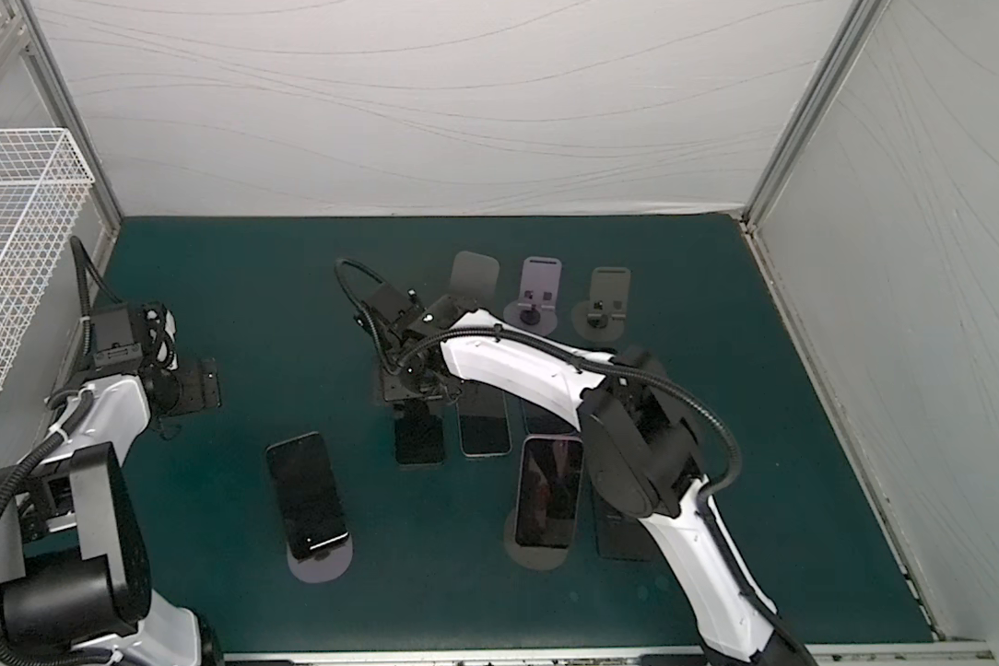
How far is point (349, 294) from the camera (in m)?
0.806
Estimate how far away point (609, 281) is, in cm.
103.4
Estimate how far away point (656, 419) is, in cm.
61.8
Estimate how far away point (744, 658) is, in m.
0.643
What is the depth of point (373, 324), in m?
0.795
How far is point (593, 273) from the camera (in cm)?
102.3
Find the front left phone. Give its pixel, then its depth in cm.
(313, 512), 79.8 cm
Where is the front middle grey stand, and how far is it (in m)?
(530, 556), 0.855 m
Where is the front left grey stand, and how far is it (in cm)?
(335, 562), 84.9 cm
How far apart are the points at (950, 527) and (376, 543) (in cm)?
72.0
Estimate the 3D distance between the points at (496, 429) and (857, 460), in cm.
54.3
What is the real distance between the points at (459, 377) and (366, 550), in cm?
29.9
